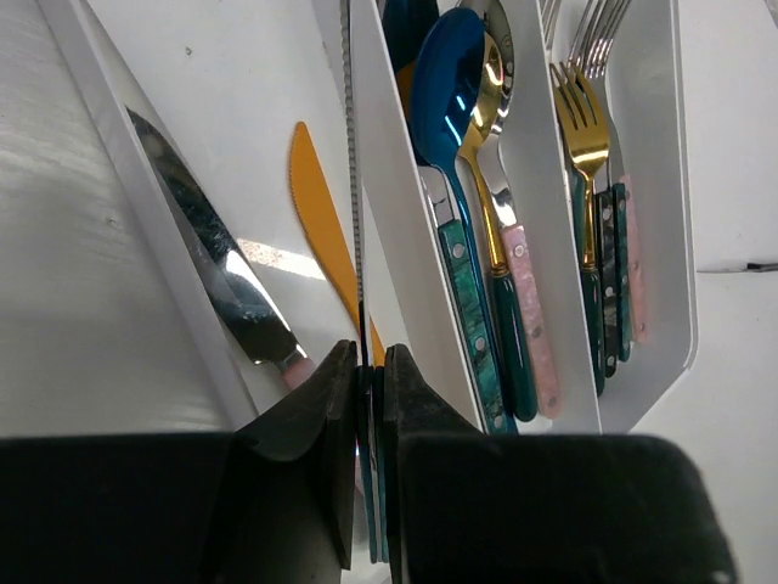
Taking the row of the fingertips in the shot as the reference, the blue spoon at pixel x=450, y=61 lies above it.
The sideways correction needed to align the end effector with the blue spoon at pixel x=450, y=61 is 1.0 inches to the right.
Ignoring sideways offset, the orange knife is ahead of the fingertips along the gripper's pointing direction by 2.1 inches.
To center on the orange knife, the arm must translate left.
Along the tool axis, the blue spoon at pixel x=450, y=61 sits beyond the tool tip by 3.1 inches.
